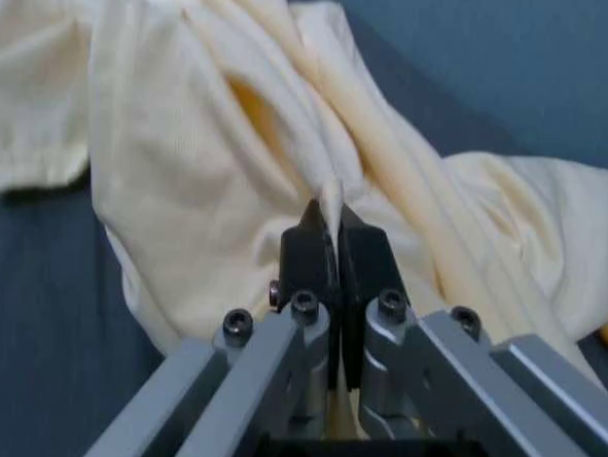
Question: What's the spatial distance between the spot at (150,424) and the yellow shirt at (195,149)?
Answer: Approximately 103 millimetres

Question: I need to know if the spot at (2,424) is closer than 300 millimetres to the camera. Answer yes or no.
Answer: Yes

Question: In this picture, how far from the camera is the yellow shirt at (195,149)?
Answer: Approximately 146 millimetres

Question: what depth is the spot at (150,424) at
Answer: Approximately 60 millimetres

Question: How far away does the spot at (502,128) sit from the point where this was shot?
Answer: Approximately 419 millimetres

